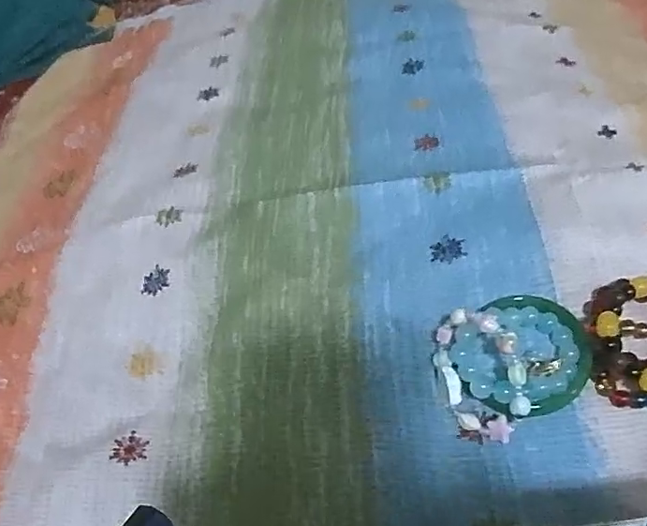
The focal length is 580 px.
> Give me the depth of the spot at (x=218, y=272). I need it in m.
Around 0.363 m
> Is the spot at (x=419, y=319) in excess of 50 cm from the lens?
No
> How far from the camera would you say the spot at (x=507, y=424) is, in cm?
Around 26.3 cm
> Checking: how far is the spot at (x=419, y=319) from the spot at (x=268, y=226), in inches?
Around 4.9 in
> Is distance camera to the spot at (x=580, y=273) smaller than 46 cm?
Yes
